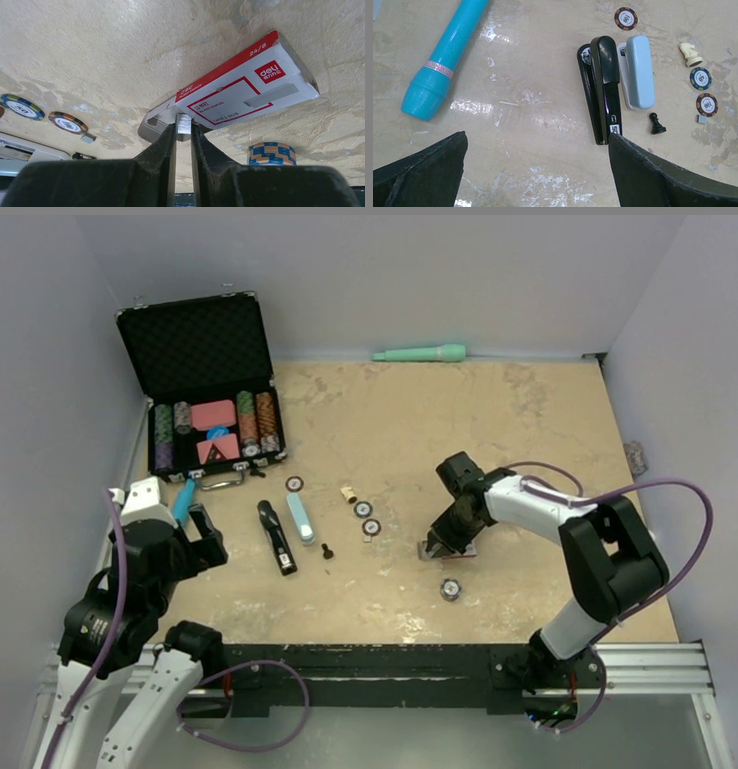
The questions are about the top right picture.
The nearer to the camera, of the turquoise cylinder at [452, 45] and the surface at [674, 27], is the turquoise cylinder at [452, 45].
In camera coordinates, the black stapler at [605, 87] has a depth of 12.4 in.
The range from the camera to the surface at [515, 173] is 13.1 in.
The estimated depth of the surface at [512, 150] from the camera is 13.3 in.
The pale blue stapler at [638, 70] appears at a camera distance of 13.3 in.
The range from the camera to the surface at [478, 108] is 13.2 in.
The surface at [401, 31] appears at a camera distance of 12.8 in.
